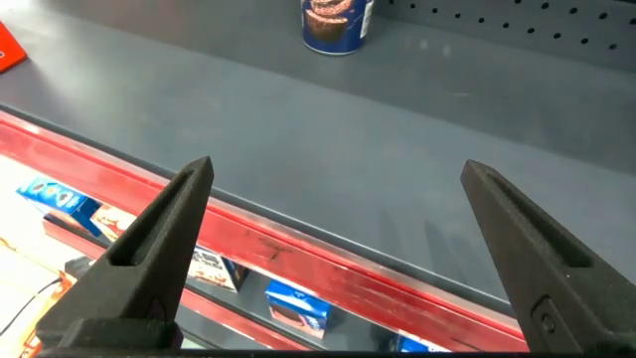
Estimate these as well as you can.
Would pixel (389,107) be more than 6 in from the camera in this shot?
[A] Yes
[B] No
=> [A] Yes
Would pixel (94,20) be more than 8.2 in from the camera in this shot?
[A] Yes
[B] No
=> [A] Yes
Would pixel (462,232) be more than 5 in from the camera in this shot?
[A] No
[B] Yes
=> [B] Yes
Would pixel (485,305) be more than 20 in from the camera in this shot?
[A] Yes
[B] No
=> [B] No
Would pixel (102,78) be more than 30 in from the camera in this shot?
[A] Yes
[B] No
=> [B] No
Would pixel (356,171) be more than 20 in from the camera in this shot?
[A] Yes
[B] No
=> [B] No
